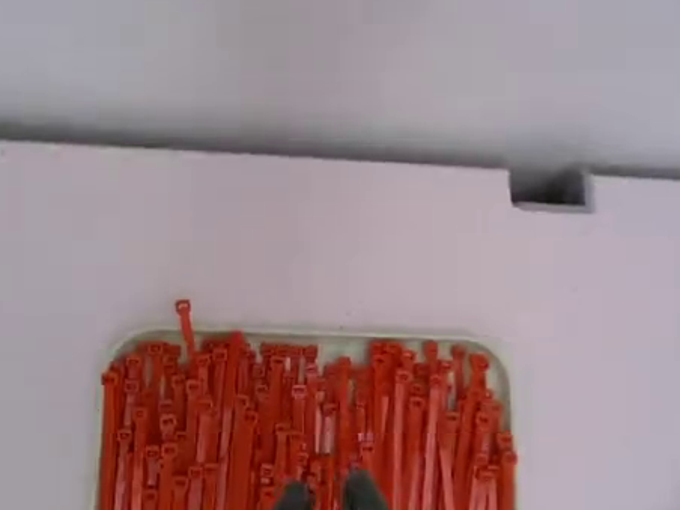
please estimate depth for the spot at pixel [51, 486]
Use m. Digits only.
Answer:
0.344
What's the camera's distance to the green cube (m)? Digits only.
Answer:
Not in frame
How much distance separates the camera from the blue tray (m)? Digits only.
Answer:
Blue tray not found
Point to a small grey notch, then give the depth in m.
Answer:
[549, 191], 0.492 meters
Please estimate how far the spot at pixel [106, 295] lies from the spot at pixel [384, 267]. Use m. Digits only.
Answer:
0.189
